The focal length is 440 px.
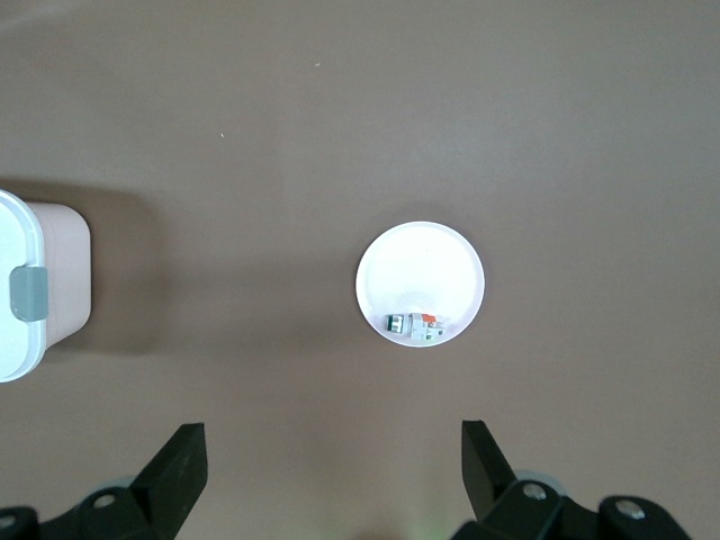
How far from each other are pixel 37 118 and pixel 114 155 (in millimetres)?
121

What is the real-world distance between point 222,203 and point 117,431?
414 mm

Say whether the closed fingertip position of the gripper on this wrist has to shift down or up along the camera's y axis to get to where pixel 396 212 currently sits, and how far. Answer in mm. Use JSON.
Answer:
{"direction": "up", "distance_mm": 146}

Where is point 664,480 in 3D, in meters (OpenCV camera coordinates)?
(0.476, 0.331, 0.681)

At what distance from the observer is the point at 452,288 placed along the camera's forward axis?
2.087 ft

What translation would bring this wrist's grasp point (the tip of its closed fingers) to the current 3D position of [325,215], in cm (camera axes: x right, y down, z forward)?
(-4.3, -14.2, 47.0)

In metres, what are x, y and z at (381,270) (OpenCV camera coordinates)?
(0.028, -0.002, 0.638)

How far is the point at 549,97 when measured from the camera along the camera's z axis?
59.6cm

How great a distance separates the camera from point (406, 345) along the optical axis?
0.659 m

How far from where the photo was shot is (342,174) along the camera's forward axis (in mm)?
623

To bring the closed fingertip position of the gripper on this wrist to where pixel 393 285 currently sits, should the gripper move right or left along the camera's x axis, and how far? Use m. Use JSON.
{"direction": "right", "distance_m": 0.056}

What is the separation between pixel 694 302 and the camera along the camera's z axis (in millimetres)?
634

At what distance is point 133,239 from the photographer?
2.131ft

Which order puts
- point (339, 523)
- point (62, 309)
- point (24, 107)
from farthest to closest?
point (339, 523) → point (24, 107) → point (62, 309)

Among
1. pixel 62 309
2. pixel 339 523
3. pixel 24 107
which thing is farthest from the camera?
pixel 339 523

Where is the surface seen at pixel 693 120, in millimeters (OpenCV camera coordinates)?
(456, -208, 594)

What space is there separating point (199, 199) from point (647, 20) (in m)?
0.663

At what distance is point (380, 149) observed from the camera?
61.6 cm

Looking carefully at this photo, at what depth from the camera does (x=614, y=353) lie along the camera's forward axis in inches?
25.63

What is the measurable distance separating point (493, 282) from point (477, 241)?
0.066 meters

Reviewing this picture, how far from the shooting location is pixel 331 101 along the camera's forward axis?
1.994 feet

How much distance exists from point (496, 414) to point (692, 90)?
0.534 m

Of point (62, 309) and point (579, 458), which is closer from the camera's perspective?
point (62, 309)

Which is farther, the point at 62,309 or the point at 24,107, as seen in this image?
the point at 24,107

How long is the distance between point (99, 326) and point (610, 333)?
78.1 centimetres

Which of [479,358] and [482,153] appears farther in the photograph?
[479,358]

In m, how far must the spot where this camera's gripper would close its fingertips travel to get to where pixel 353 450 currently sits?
0.574
